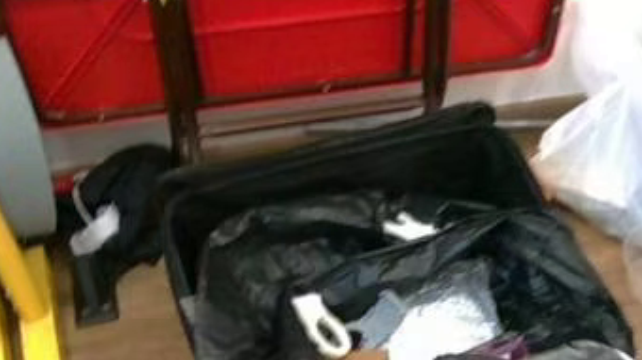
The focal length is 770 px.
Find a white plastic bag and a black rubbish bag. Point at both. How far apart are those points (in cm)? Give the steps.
White plastic bag: at (608, 161), depth: about 125.4 cm
Black rubbish bag: at (327, 245), depth: about 98.7 cm
Gap across the image: about 46.1 cm
Depth gap = 125.4 - 98.7 = 26.7 cm
Total distance = sqrt(gap across the image^2 + depth gap^2) = sqrt(46.1^2 + 26.7^2) = 53.3 cm
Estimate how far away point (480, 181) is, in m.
1.05
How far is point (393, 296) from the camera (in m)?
0.97
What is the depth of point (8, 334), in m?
1.08
